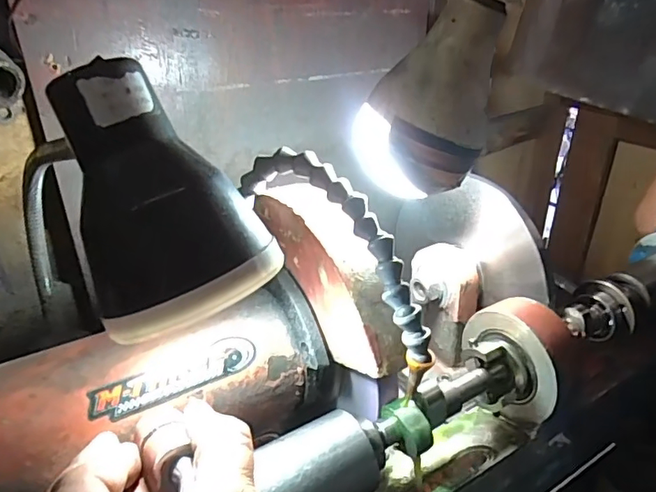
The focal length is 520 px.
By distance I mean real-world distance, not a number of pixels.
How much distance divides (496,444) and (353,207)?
0.637ft

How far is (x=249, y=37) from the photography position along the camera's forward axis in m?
0.549

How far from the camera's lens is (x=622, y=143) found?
3.808ft

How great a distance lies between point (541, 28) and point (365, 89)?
1.771 ft

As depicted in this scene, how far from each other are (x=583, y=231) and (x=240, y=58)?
3.701 feet

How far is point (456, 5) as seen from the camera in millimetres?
281

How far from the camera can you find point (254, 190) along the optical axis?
1.047ft

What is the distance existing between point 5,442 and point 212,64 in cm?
39.8

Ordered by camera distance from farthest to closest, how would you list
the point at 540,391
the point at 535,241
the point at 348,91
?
the point at 348,91
the point at 535,241
the point at 540,391

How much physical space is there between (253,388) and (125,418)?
73 mm

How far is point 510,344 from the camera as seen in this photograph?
0.343m

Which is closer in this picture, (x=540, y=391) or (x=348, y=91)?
(x=540, y=391)

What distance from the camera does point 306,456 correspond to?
0.888 feet

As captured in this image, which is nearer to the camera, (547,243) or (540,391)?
(540,391)

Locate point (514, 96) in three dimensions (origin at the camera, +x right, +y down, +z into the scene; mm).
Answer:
(383, -306, 1042)

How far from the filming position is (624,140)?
3.786 ft

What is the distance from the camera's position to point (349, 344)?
0.305 meters

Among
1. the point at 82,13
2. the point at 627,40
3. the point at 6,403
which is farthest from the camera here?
the point at 627,40

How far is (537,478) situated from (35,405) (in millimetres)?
314

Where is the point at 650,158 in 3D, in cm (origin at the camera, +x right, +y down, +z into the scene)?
(73.8, -20.0, 115.1)

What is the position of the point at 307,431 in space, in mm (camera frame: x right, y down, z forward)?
(-11, 102, 286)

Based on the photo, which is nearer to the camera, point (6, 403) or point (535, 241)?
point (6, 403)

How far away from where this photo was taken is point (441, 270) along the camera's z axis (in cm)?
43.8
